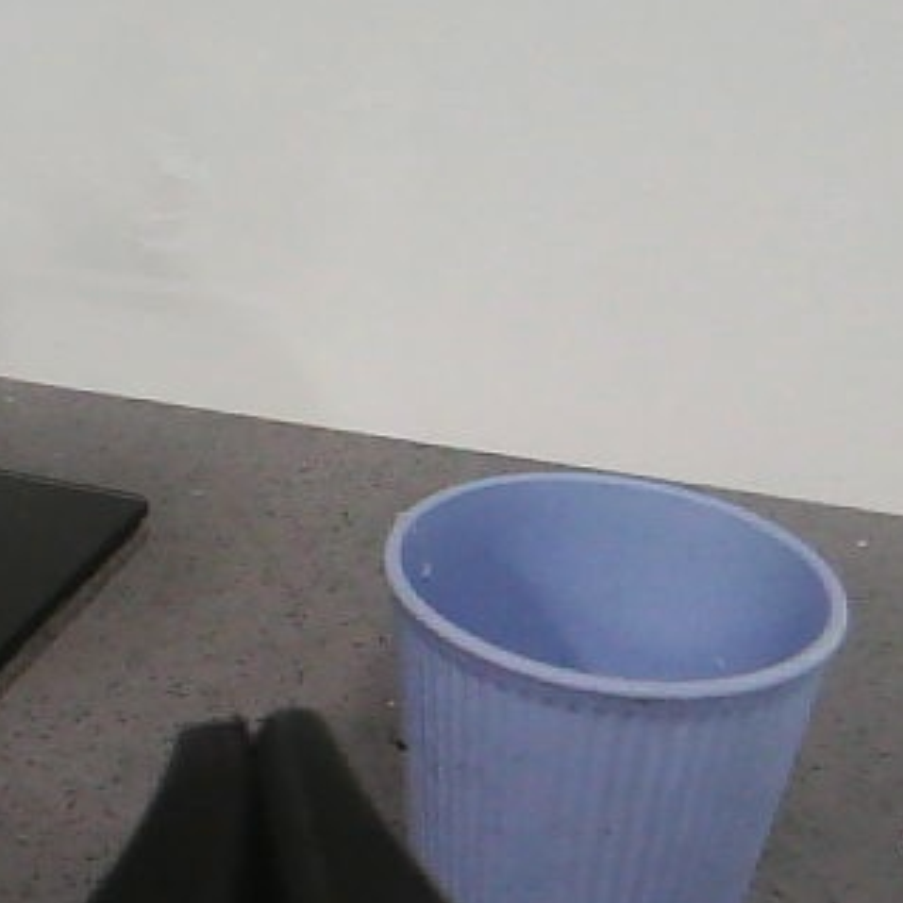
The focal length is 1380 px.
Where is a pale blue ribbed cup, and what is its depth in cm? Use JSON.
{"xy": [618, 643], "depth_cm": 30.2}
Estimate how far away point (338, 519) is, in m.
0.51
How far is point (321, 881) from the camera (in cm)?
8.2
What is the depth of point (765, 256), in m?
0.51
